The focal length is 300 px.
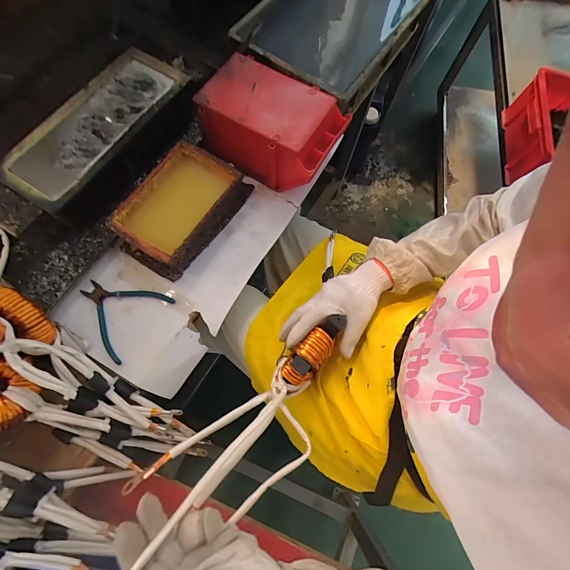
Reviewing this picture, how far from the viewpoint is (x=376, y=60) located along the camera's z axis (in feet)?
2.10

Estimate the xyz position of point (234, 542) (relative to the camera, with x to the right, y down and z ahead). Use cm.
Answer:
(-5.0, 25.7, 30.3)

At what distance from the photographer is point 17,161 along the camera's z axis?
0.49 meters

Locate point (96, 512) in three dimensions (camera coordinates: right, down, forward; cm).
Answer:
(-27.8, 33.6, 44.7)

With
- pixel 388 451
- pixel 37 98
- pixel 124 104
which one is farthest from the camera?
pixel 37 98

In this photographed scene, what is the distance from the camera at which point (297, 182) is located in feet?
1.72

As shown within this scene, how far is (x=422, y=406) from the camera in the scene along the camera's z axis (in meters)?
0.24

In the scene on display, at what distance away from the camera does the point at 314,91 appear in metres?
0.51

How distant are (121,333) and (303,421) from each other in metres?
0.33

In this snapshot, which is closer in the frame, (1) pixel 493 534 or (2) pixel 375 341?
(1) pixel 493 534

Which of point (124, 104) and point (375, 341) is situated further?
point (124, 104)

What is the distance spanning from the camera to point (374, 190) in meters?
1.54

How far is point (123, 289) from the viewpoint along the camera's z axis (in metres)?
0.52

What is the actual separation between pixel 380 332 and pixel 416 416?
0.18 m

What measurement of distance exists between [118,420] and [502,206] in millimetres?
602

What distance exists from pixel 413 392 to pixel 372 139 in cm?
172.7

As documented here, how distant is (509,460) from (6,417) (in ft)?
1.75

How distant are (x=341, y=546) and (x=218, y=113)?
44.79 inches

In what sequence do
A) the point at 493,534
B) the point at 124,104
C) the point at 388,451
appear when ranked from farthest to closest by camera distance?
the point at 124,104
the point at 388,451
the point at 493,534

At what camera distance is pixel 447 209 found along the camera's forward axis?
1371 mm

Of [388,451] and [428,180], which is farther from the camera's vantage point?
[428,180]

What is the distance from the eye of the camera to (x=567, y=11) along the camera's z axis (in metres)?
1.03

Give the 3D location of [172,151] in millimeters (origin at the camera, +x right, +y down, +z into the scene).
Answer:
(-199, -236, 537)
